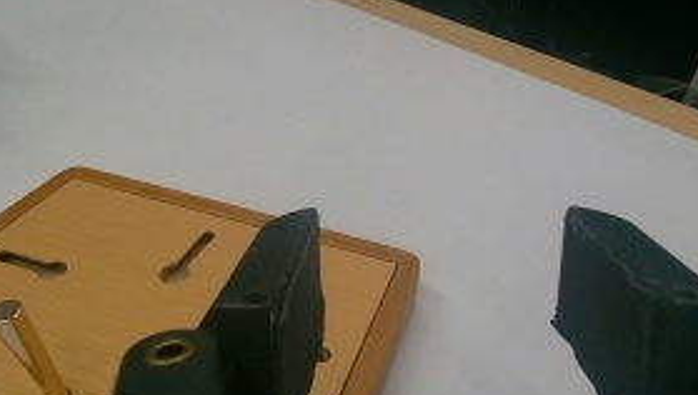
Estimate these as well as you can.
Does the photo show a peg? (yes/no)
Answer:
yes
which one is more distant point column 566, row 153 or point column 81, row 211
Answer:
point column 566, row 153
